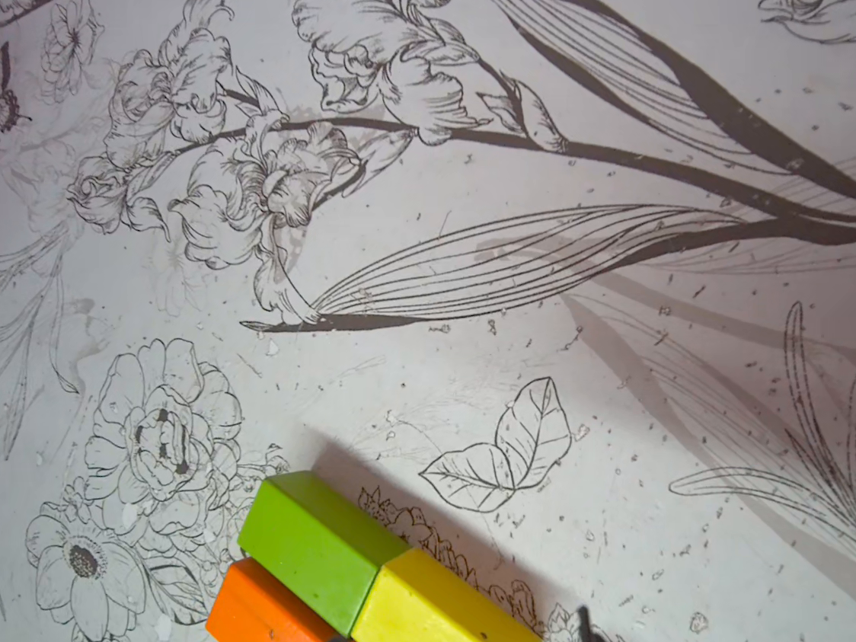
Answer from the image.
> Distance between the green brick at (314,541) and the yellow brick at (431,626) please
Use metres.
0.05
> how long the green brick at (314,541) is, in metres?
0.06
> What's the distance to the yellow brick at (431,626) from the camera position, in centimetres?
18
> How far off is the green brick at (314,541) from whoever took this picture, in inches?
8
